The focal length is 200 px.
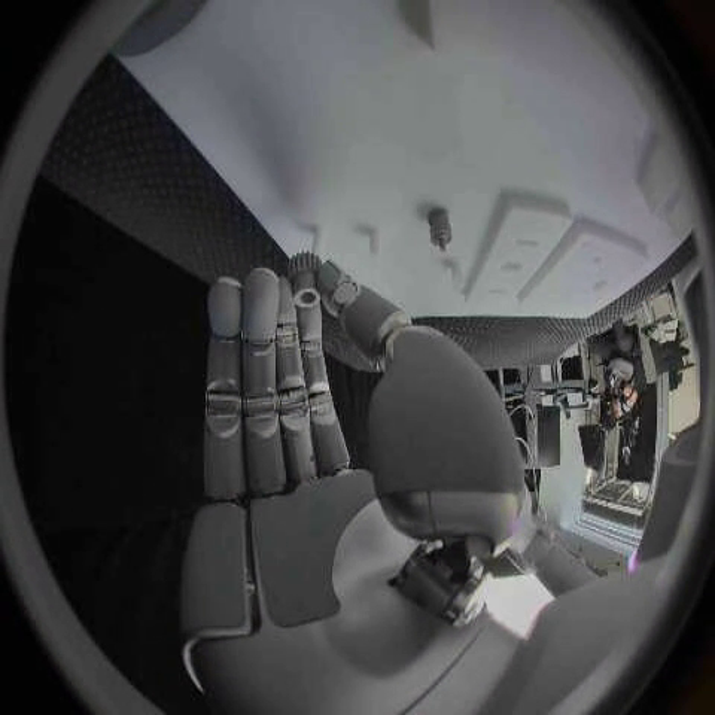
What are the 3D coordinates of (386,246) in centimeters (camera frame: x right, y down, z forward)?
(2.7, -6.8, 14.5)

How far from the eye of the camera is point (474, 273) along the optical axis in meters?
0.153

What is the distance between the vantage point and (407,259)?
6.17 inches

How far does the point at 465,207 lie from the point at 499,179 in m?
0.027

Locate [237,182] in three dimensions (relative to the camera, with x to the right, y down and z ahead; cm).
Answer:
(-6.9, -8.4, 9.1)

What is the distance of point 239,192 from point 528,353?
56.7cm

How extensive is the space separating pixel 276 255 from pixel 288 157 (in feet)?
0.293

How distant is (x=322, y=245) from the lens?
14.7 cm

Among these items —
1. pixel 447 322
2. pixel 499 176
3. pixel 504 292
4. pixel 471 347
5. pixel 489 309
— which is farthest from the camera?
pixel 471 347

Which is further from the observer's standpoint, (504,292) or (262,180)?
(504,292)

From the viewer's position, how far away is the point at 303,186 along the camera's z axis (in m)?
0.100

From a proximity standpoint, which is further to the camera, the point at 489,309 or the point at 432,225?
the point at 489,309

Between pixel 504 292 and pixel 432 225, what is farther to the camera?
pixel 504 292

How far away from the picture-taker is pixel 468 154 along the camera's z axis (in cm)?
7.1

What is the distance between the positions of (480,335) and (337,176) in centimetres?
32.2

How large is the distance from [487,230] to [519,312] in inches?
6.11

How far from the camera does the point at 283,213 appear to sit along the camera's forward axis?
117 millimetres

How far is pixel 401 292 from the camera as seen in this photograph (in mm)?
207

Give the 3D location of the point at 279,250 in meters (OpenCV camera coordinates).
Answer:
(-0.063, -0.074, 0.159)

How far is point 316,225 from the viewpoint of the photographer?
128mm

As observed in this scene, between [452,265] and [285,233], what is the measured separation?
138mm

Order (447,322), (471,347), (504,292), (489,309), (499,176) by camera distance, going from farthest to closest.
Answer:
1. (471,347)
2. (447,322)
3. (489,309)
4. (504,292)
5. (499,176)

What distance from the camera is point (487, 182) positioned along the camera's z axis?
8.1 cm
